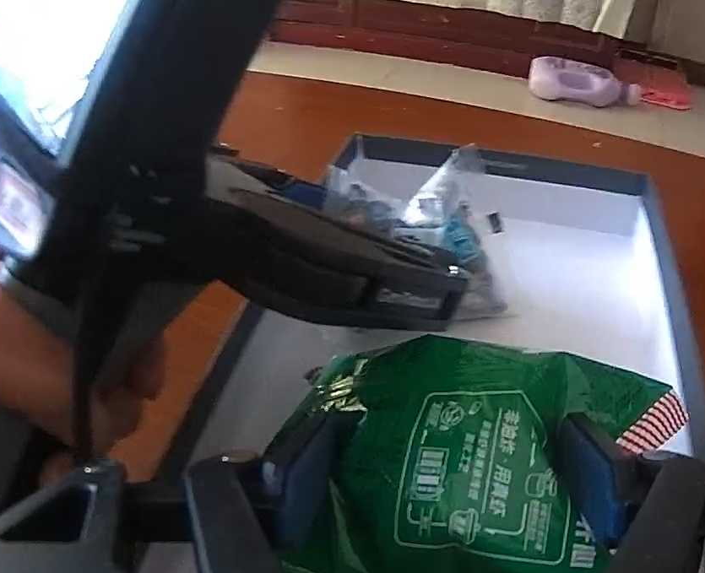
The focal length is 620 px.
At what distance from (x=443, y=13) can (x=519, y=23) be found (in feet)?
0.800

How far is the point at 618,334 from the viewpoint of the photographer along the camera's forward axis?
0.895 ft

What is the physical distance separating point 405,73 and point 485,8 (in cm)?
32.2

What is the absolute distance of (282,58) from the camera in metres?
1.958

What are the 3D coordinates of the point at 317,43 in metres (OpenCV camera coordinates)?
(-0.137, -0.837, 2.064)

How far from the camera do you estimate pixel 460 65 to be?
1926 mm

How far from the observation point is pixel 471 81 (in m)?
1.823

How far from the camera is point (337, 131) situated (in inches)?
18.21

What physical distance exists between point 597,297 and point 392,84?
5.281 ft

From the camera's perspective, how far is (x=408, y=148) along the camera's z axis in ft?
1.170

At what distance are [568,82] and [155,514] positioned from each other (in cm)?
180.7

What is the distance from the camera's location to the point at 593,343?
26.9 centimetres

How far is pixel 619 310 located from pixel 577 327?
0.095 feet

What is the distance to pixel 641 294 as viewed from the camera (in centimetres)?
29.4

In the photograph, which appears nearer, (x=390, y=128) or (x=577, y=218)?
(x=577, y=218)

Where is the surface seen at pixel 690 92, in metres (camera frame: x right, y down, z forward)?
(1.083, -0.638, 1.758)

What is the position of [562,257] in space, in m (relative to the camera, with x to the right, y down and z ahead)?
(0.111, -0.015, 0.320)

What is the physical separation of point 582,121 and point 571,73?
171 millimetres

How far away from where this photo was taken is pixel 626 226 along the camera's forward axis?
13.22 inches
